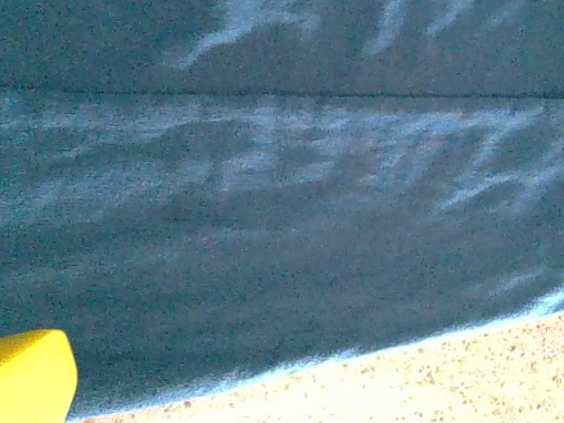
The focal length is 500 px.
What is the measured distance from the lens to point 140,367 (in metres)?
0.19

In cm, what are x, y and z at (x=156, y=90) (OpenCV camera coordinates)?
(-4.6, -4.5, 18.5)

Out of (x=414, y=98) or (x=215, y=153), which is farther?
(x=414, y=98)

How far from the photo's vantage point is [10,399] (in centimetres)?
8.2

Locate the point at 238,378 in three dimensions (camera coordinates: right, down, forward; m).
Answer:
(-0.017, 0.066, 0.205)

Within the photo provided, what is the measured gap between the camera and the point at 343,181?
0.704 feet

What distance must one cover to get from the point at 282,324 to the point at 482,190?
118 mm

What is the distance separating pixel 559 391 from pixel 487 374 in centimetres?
5.5

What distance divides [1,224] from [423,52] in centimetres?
18.4

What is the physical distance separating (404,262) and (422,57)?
0.10m

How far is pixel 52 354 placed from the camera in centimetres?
9.2

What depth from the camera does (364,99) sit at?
21.5 centimetres

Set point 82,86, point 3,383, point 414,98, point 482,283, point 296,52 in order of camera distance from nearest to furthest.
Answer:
point 3,383 < point 82,86 < point 296,52 < point 414,98 < point 482,283

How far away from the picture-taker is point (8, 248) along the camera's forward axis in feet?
0.57

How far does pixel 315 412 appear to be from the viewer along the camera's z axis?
219 millimetres

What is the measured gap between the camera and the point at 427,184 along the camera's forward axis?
0.23 m

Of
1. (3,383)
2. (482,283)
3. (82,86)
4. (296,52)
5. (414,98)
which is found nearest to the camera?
(3,383)

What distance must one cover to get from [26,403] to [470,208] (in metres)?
0.21

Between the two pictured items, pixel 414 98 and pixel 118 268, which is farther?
pixel 414 98

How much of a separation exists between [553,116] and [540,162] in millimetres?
26

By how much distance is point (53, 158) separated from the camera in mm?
175

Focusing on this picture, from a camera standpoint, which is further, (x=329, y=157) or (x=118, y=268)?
(x=329, y=157)

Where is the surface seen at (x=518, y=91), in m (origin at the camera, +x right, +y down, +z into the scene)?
(0.122, -0.061, 0.246)
